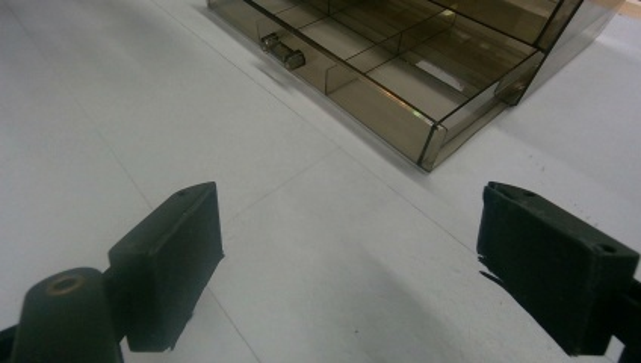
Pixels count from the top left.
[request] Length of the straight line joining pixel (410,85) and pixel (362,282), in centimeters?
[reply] 13.6 cm
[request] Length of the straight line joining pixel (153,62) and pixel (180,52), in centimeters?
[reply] 2.0 cm
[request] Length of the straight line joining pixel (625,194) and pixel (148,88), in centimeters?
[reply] 27.4 cm
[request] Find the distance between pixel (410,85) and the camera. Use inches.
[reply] 8.4 in
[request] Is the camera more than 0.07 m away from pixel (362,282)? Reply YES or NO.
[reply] YES
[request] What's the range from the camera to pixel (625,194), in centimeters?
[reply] 16.7 cm
